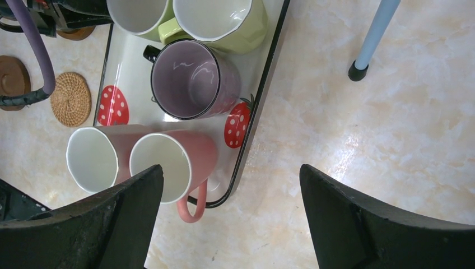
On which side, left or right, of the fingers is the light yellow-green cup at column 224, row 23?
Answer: Left
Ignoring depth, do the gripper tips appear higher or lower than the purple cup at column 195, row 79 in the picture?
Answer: Lower
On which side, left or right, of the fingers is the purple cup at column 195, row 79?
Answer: Left
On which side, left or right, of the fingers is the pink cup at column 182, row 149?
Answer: Left
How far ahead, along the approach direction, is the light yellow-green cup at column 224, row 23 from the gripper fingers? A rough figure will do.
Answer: 24 centimeters
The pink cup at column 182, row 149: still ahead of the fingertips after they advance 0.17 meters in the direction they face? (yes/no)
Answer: No
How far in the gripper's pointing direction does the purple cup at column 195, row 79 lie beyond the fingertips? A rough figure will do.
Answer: 21 centimeters
